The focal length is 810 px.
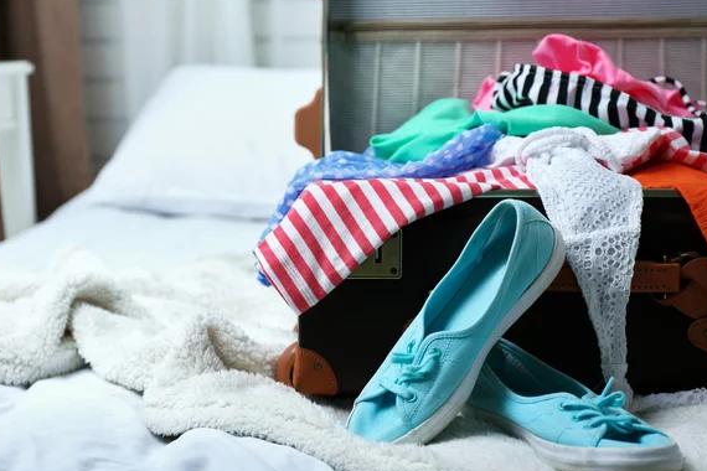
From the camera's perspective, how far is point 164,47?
7.48 feet

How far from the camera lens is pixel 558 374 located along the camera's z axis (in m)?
0.80

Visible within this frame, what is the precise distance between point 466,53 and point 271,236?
675mm

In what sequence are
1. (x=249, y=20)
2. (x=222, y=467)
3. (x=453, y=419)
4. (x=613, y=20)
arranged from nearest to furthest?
(x=222, y=467), (x=453, y=419), (x=613, y=20), (x=249, y=20)

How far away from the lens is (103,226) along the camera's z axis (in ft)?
5.46

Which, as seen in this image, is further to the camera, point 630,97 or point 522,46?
point 522,46

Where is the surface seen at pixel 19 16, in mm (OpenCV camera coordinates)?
(-920, -603, 2241)

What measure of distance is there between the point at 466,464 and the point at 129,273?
0.69 metres

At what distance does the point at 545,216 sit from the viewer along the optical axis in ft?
2.80

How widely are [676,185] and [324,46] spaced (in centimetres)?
69

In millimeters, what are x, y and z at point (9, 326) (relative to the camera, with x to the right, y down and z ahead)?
(-407, 108, 961)

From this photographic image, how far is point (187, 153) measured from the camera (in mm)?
1843

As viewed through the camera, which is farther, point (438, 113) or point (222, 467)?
point (438, 113)

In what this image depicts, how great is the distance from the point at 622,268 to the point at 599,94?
347 mm

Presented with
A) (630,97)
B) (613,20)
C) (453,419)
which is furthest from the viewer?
(613,20)

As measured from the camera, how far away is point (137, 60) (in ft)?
7.56

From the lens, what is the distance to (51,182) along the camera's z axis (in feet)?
7.52

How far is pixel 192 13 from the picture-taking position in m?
2.25

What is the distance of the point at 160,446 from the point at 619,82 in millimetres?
785

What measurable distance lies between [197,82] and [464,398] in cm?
149

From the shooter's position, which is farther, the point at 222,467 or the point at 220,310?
the point at 220,310

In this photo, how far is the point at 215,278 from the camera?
1.30 meters

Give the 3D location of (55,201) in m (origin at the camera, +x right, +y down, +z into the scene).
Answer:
(-0.85, -0.10, 2.31)
